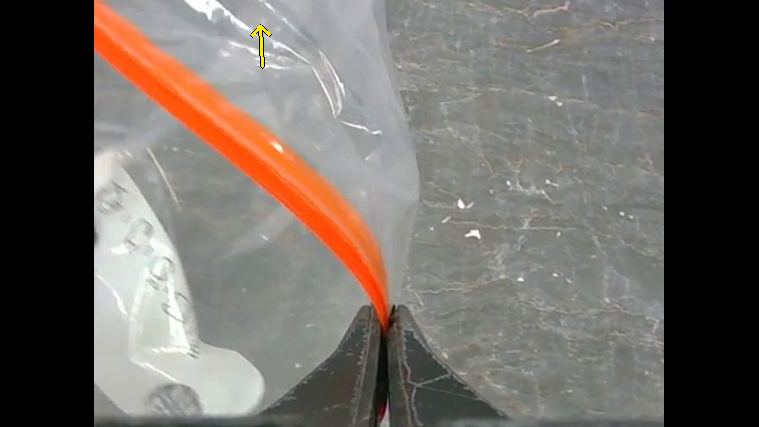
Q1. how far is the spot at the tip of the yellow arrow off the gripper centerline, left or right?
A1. 96 millimetres left

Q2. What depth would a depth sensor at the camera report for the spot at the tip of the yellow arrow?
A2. ~429 millimetres

